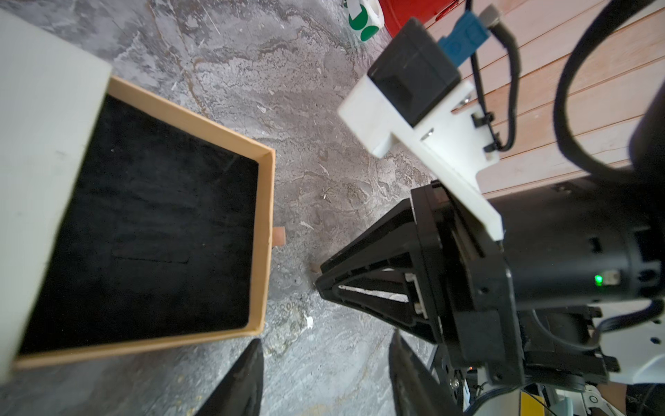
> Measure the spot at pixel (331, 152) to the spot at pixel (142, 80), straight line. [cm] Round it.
around 14 cm
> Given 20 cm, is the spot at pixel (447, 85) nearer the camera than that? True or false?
true
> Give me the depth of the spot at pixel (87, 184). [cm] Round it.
around 8 cm
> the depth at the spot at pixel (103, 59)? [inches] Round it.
around 4 in
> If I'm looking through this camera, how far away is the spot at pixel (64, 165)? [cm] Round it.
around 7 cm
